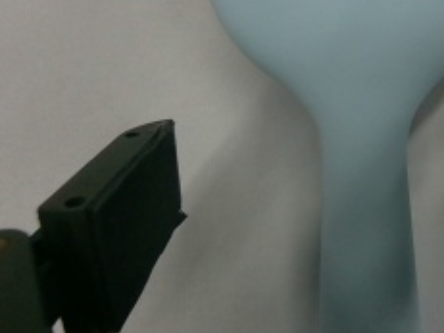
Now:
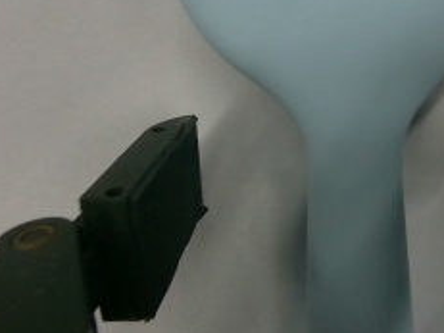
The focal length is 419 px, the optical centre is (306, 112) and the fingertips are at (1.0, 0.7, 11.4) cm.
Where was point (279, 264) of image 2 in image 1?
[292, 265]
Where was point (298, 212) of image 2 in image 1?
[313, 215]
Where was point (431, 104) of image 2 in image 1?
[434, 106]
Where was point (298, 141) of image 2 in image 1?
[313, 142]
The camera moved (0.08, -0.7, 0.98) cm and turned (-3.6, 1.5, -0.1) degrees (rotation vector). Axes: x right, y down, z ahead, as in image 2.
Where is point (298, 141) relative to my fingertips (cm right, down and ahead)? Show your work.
Same point in image 1: (313, 142)
Lens distortion: small
Without the rotation = (313, 142) rotated by (3.6, -1.5, 0.1) degrees = (302, 116)
Parallax in y = 116 - 141 = -25 px
Pixels from centre = 116 - 112 = 4 px
Depth = (focal length * move down - pixels from centre * move ahead) / parallax = (419 * (-0.7) - 4 * 0.98) / (-25) = (-293.3 - 3.92) / (-25) = -297.22 / (-25) = 11.9 cm
Right of the camera = (x - centre x) * depth / focal length = (298 - 306) * 11.9 / 419 = -0.2 cm
Down from the camera = (y - centre y) * depth / focal length = (141 - 112) * 11.9 / 419 = 0.8 cm
Offset = (right, down, depth) - fingertips = (-0.2, 0.8, 11.9) - (1.0, 0.7, 11.4) = (-1.2, 0.1, 0.5) cm
Would the fingertips close on that exact spot? yes
